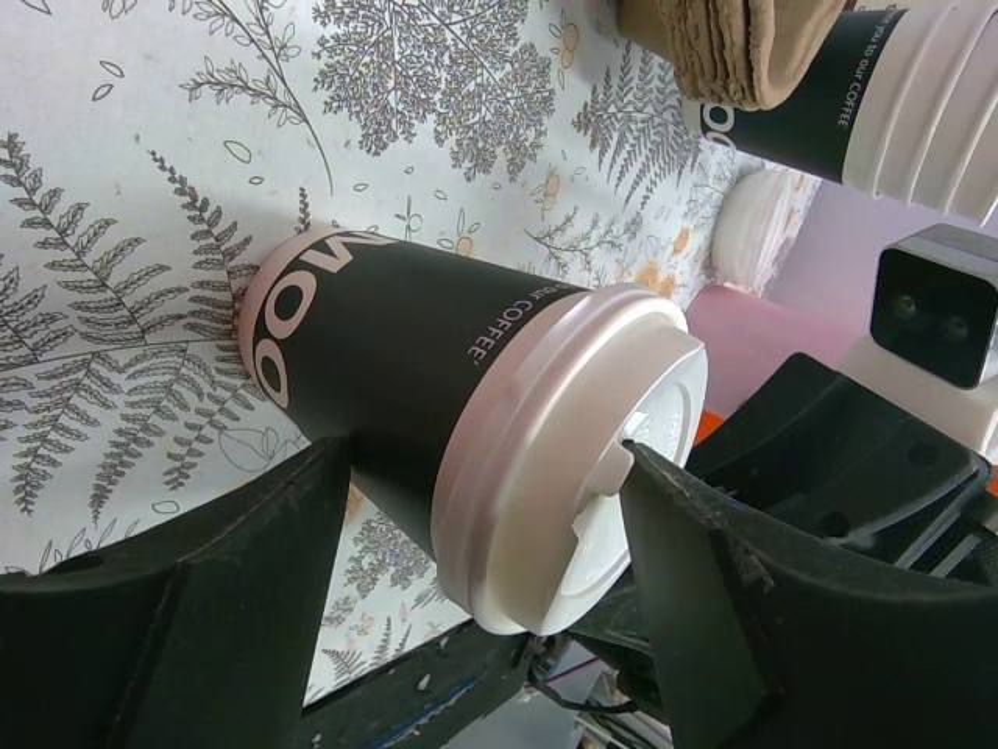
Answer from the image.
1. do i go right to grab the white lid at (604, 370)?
Yes
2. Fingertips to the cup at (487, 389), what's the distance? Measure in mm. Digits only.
34
